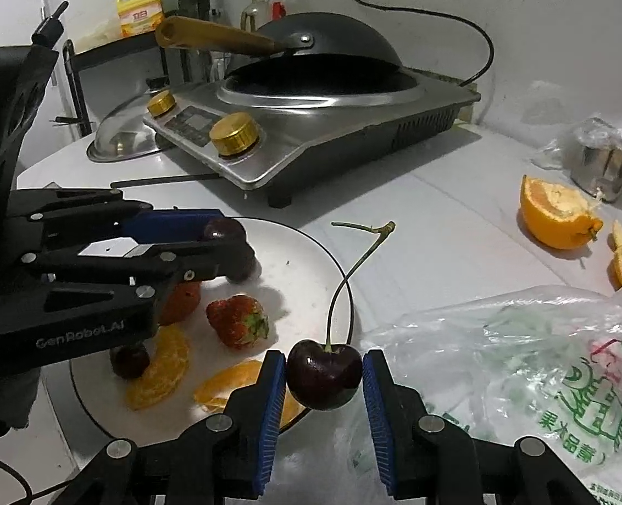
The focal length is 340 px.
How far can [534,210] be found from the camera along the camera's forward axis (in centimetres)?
25.6

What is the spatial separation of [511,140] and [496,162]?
0.13 meters

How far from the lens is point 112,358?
0.569ft

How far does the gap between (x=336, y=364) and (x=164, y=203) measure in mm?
311

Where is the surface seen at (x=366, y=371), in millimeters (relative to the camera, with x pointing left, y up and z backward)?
(-19, -40, -108)

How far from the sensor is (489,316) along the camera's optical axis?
16.1 centimetres

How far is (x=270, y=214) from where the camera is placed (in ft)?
1.06

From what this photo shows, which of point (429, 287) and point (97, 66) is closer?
point (429, 287)

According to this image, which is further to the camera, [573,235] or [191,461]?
[573,235]

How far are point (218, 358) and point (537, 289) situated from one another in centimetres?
18.8

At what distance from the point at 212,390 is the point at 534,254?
0.29 meters

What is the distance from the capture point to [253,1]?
65.1 cm

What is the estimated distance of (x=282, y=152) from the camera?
0.842 ft

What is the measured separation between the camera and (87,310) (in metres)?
0.09

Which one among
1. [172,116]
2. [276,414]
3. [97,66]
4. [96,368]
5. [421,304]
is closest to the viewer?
[276,414]

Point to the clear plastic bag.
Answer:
[548,378]

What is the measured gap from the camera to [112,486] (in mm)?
51

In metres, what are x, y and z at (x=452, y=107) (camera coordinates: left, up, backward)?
(-0.177, 0.187, -0.376)

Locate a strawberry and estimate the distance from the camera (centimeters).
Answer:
(238, 322), 18.1 centimeters
